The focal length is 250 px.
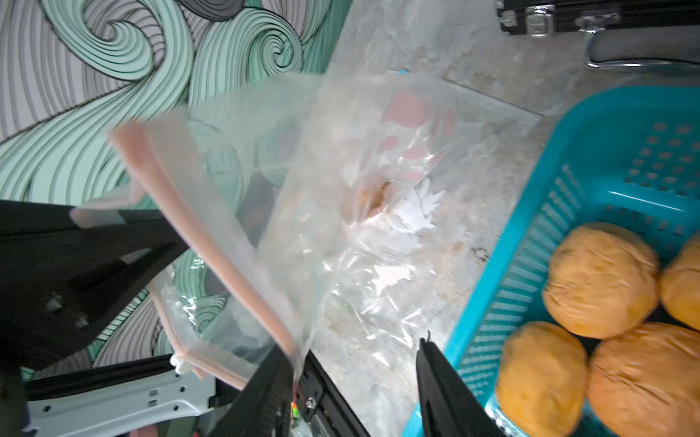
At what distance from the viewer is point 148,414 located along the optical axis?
30.9 centimetres

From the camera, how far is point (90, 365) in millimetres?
541

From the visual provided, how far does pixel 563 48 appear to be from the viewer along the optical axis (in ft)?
0.943

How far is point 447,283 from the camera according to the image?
1.049 feet

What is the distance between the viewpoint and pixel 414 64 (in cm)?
42.1

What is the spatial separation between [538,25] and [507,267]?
0.911 feet

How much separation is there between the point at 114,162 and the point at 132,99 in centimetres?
11.2

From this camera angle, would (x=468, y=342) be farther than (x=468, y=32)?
No

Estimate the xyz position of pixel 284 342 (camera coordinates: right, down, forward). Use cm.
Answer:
(-2.6, 4.2, 8.8)

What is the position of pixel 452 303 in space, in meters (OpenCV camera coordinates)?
(0.122, 0.103, 0.311)

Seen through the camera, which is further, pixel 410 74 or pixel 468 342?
pixel 410 74

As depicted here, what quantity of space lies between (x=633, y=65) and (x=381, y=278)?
35.6cm

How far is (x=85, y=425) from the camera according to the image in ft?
0.918

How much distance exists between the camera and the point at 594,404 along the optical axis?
0.646 ft

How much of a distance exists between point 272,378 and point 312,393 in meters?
0.417

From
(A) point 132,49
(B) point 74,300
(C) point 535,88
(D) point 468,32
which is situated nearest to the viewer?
(B) point 74,300

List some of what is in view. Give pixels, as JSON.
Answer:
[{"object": "zipper bag", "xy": [284, 170]}]

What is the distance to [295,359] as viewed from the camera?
0.093 metres
